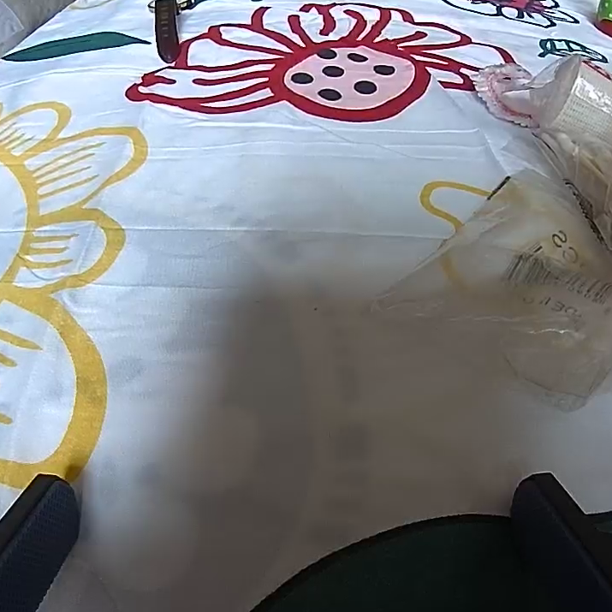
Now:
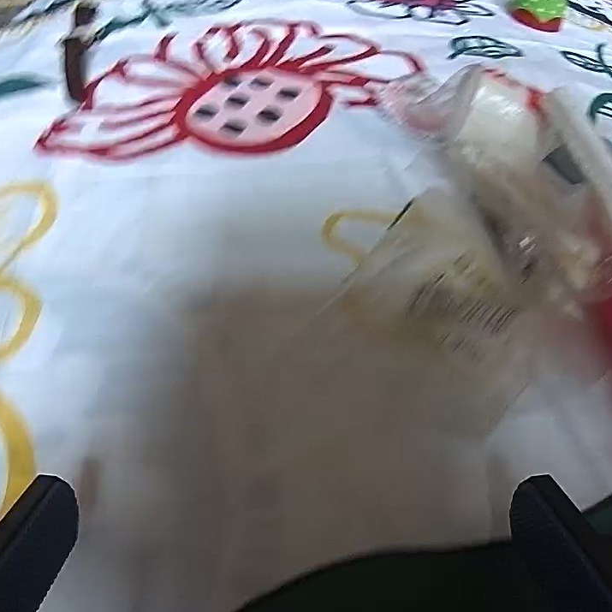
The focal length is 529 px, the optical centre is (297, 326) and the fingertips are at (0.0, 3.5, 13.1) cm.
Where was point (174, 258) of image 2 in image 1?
[267, 207]
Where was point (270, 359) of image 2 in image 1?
[365, 311]
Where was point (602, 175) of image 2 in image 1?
out of view
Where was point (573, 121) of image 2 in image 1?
out of view
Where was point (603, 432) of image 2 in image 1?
out of view
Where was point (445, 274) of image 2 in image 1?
[542, 246]
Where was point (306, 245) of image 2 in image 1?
[402, 208]
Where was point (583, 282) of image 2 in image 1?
out of view
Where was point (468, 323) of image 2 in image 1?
[568, 291]
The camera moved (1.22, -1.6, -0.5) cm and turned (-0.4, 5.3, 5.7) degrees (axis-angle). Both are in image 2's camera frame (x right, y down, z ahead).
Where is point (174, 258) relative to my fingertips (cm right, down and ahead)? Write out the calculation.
In image 1: (267, 207)
Lens distortion: small
Without the rotation = (267, 207) rotated by (0.4, -5.3, -5.7) degrees = (205, 208)
Disparity in y = 208 - 258 = -50 px
Pixels from centre = 208 - 326 = -118 px
Depth = (focal length × move down - pixels from centre × move ahead) / disparity = (529 × (-1.6) - (-118) × (-0.5)) / (-50) = (-846.4 - 59) / (-50) = -905.4 / (-50) = 18.1 cm
Right of the camera = (x - centre x) × depth / focal length = (174 - 297) × 18.1 / 529 = -4.2 cm
Down from the camera = (y - centre y) × depth / focal length = (258 - 326) × 18.1 / 529 = -2.3 cm
Offset = (right, down, depth) - fingertips = (-4.2, -2.3, 18.1) - (0.0, 3.5, 13.1) = (-4.2, -5.8, 5.0) cm
Is that point where the fingertips would close? no
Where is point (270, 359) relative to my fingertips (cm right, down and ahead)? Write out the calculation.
In image 1: (365, 311)
Lens distortion: small
Without the rotation = (365, 311) rotated by (0.4, -5.3, -5.7) degrees = (314, 303)
Disparity in y = 303 - 359 = -56 px
Pixels from centre = 303 - 326 = -23 px
Depth = (focal length × move down - pixels from centre × move ahead) / disparity = (529 × (-1.6) - (-23) × (-0.5)) / (-56) = (-846.4 - 11.5) / (-56) = -857.9 / (-56) = 15.3 cm
Right of the camera = (x - centre x) × depth / focal length = (270 - 297) × 15.3 / 529 = -0.8 cm
Down from the camera = (y - centre y) × depth / focal length = (359 - 326) × 15.3 / 529 = 1.0 cm
Offset = (right, down, depth) - fingertips = (-0.8, 1.0, 15.3) - (0.0, 3.5, 13.1) = (-0.8, -2.5, 2.2) cm
Is that point where the fingertips would close? no
